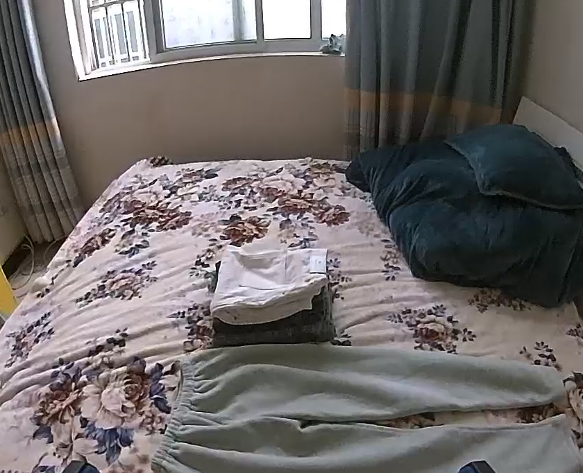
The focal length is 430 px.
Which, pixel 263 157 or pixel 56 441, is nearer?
pixel 56 441

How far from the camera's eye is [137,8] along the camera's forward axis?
6.742 feet

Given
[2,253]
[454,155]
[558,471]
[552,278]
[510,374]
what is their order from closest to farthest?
[558,471] → [510,374] → [552,278] → [454,155] → [2,253]

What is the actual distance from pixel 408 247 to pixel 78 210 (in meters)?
1.96

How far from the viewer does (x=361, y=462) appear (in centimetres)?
74.3

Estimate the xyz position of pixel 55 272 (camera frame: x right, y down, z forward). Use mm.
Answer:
(-856, 92, 1389)

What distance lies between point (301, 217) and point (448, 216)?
547mm

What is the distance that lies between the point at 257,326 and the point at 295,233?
0.53m

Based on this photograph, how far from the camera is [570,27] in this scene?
1392 mm

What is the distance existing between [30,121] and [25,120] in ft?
0.10

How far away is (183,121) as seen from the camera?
217.6 centimetres

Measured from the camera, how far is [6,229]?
2.23 m

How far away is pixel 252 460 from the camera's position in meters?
0.75

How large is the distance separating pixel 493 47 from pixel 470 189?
106.0cm

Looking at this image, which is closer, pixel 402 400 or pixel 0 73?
pixel 402 400

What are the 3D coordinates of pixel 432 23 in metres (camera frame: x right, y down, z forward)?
(0.661, -1.064, 1.807)

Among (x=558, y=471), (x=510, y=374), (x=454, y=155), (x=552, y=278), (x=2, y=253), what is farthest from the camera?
(x=2, y=253)

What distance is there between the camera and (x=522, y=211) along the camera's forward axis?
3.937ft

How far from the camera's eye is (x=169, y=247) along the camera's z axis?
1439mm

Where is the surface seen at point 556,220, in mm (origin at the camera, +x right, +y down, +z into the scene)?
(841, -98, 1180)

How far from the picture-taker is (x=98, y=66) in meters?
2.21

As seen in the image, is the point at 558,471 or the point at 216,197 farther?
the point at 216,197

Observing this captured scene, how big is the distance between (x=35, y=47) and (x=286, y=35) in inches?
52.16
